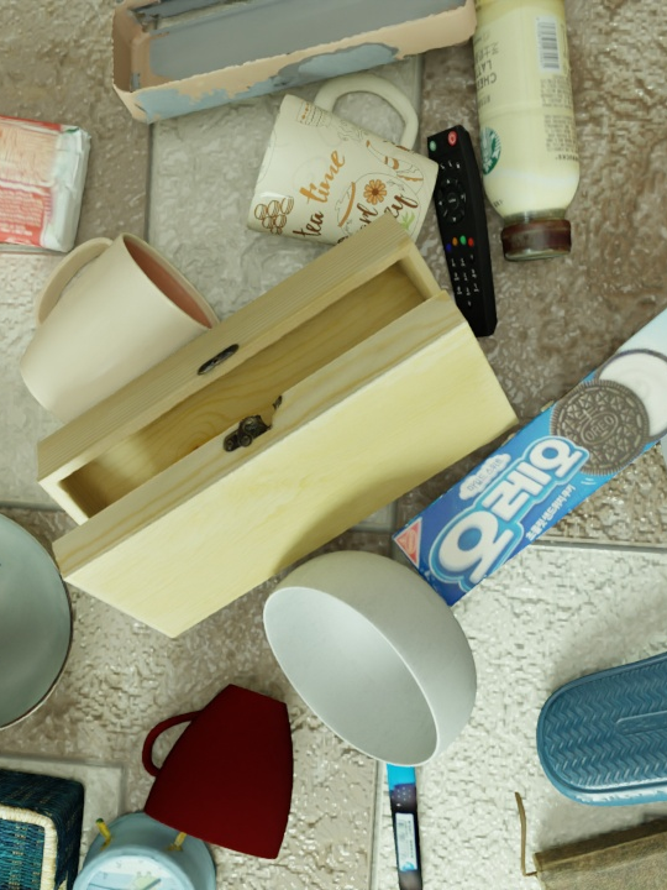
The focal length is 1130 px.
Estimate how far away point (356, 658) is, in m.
0.634
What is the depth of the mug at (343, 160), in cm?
67.9
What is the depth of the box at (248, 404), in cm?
64.2
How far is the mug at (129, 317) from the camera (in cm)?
69.4
